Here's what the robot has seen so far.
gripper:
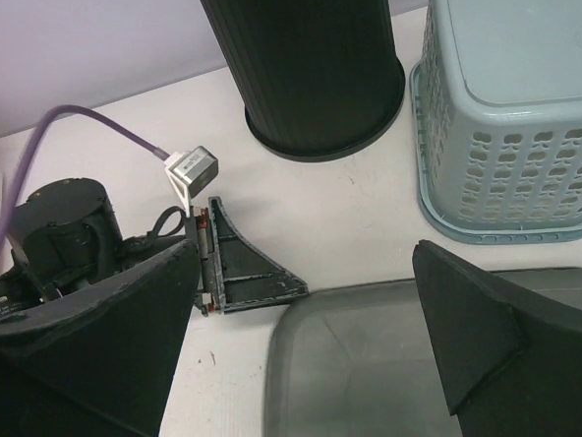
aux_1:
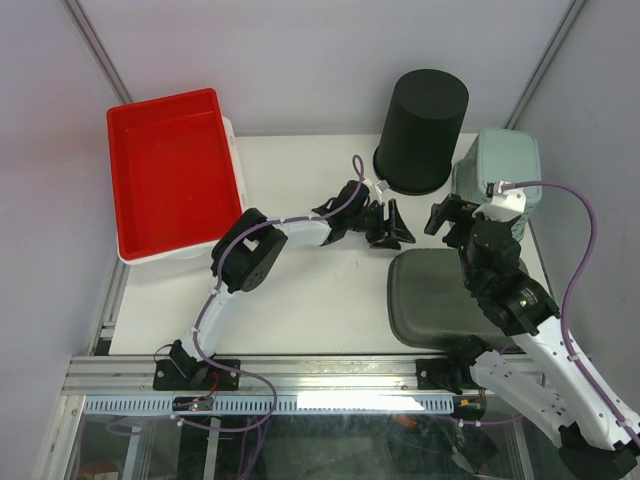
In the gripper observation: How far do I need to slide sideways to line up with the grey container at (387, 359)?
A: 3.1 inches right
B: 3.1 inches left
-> A
